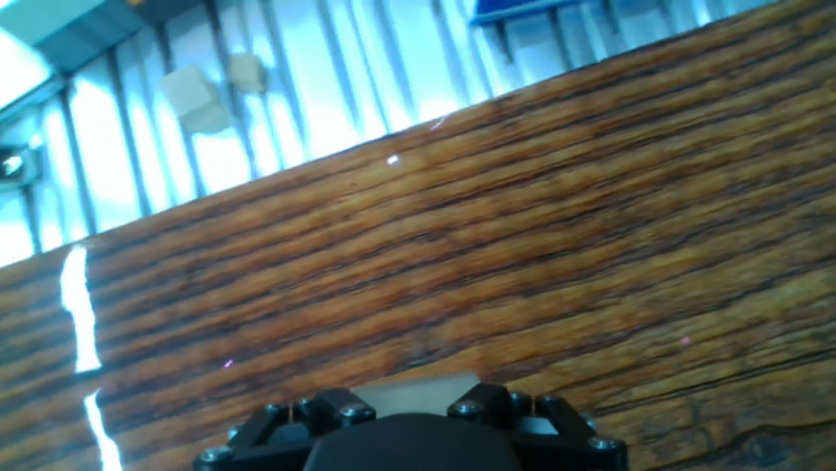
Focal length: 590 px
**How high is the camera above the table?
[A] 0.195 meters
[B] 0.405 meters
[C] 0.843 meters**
[B] 0.405 meters

